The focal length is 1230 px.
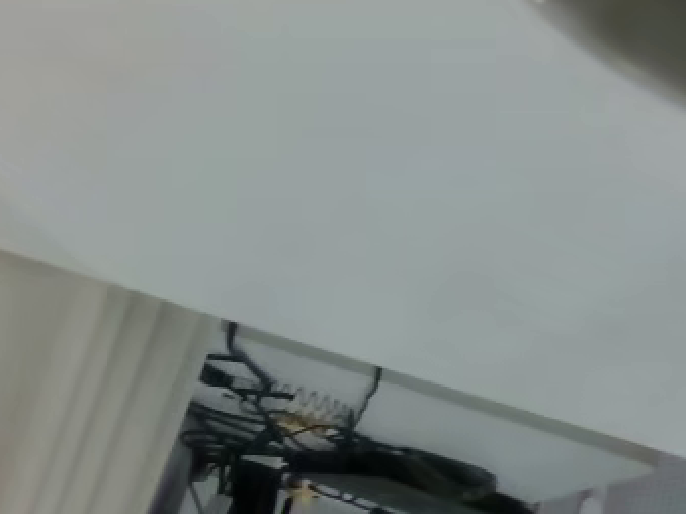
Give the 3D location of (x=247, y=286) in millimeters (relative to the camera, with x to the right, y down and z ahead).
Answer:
(-46, 14, 599)

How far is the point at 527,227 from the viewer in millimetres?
414

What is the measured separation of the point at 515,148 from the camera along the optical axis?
358 millimetres

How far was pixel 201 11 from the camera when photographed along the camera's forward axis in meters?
0.334

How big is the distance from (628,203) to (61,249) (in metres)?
0.351

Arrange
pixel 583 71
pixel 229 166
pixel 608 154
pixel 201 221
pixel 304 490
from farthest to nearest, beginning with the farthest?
pixel 304 490
pixel 201 221
pixel 229 166
pixel 608 154
pixel 583 71

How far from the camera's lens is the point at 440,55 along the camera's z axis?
1.046 ft

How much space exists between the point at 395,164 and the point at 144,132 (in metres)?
0.096

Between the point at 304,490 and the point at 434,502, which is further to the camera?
the point at 304,490

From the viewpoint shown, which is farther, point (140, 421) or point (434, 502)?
point (434, 502)

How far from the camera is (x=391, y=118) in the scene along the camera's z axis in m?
0.363

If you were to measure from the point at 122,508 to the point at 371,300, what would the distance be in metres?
0.336

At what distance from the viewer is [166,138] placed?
435 mm

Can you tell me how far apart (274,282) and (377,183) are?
0.170 metres

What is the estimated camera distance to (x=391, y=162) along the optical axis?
1.296 feet

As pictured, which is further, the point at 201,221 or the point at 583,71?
the point at 201,221

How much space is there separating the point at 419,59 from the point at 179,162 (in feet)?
0.503

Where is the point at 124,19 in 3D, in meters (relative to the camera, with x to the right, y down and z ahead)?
(-0.062, -0.067, 0.353)

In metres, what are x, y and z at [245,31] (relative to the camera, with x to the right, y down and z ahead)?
(-0.026, -0.061, 0.338)

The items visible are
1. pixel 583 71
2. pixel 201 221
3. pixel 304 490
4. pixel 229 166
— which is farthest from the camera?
pixel 304 490

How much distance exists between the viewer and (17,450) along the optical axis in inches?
29.18

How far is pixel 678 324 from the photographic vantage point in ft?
1.520

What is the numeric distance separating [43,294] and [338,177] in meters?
0.370
